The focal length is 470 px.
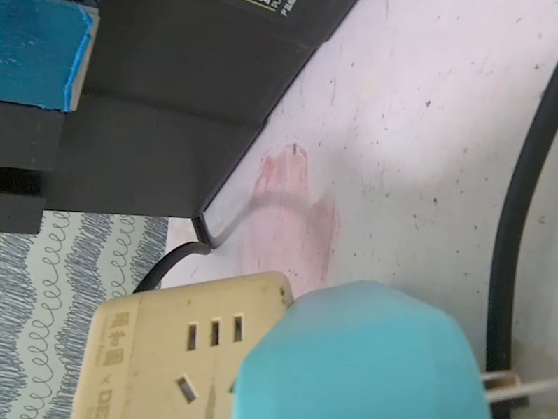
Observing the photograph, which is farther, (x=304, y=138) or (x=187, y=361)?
(x=304, y=138)

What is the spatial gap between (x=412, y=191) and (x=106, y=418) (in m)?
0.12

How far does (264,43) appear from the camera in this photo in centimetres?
23.8

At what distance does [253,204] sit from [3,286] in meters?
0.29

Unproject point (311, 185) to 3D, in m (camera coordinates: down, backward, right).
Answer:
(-0.012, -0.249, 0.019)

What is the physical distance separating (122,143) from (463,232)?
213 millimetres

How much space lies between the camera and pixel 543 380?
0.384ft

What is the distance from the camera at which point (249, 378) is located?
0.07 meters

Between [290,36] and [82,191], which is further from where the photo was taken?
[82,191]

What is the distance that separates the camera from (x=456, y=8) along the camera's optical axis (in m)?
0.16

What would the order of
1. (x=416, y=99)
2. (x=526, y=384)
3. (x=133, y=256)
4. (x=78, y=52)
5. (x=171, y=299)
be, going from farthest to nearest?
(x=133, y=256)
(x=78, y=52)
(x=416, y=99)
(x=171, y=299)
(x=526, y=384)

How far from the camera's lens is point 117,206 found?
36.4 centimetres

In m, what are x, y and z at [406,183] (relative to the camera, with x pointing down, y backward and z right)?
(-0.010, -0.179, 0.051)

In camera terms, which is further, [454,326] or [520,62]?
[520,62]

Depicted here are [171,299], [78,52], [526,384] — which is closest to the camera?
[526,384]

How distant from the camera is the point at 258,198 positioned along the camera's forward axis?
12.23 inches

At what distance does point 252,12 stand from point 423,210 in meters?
0.12

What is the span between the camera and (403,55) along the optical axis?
188 millimetres

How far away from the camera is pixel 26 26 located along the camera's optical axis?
0.20m

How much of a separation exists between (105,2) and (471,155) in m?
0.16

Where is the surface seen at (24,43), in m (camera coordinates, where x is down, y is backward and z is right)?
(-0.060, -0.213, -0.094)

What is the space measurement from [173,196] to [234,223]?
0.172 ft

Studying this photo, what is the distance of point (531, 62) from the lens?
5.14 inches
